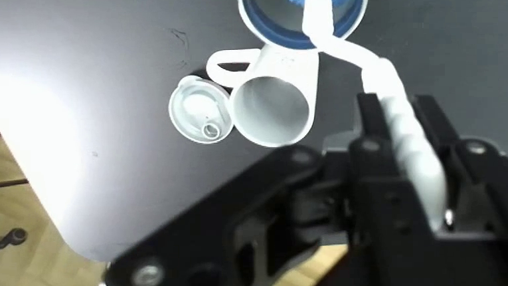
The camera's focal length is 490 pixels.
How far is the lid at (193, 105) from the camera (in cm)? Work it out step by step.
True size: about 9.0 cm
Endpoints: (172, 92), (231, 129)
Apparent size = sqrt((231 - 172)^2 + (129 - 92)^2) = 70 px
Depth = focal length * true size / apparent size = 490 * 9.0 / 70 = 63.0 cm
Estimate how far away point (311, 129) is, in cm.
64.3
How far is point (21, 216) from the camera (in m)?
1.955
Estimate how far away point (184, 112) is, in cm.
64.1
